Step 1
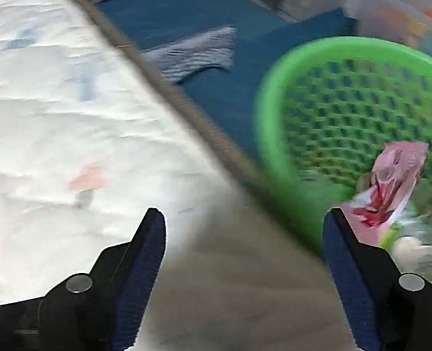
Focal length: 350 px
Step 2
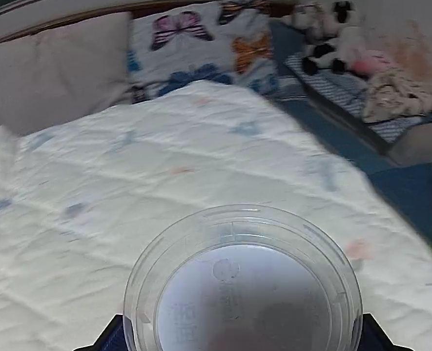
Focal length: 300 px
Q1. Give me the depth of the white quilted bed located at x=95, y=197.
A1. Approximately 0.276m

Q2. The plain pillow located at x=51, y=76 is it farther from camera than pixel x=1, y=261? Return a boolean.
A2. True

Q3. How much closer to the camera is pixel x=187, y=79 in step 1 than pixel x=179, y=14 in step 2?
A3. 0.234m

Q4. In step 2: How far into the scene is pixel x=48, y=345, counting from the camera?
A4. Approximately 0.155m

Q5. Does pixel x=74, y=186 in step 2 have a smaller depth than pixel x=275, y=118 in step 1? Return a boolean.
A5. False

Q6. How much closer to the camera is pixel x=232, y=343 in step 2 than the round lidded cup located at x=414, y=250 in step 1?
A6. 0.215m

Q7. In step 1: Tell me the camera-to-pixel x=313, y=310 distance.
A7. Approximately 0.178m

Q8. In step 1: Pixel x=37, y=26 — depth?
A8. Approximately 0.336m

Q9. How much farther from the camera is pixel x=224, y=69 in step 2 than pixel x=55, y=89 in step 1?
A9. 0.776m

